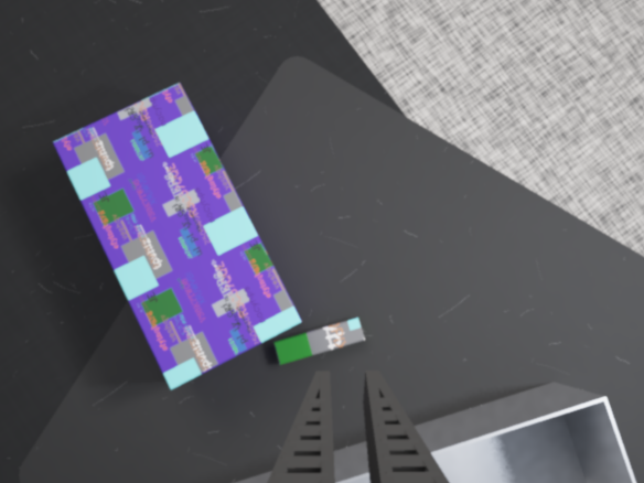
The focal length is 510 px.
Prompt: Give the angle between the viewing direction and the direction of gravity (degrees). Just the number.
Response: 8

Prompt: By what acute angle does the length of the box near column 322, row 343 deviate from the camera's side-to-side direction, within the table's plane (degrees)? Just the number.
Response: 16

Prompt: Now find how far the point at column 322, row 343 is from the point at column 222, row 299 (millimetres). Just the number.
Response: 85

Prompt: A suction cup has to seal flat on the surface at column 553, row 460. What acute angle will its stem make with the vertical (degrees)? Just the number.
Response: 0

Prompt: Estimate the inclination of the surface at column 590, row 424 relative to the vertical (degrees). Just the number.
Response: 0

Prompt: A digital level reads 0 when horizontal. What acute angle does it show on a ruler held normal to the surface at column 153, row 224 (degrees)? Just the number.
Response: 90

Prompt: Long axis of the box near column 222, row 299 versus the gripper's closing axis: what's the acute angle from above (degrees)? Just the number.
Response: 63

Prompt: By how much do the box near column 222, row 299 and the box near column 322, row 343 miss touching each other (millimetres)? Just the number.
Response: 4

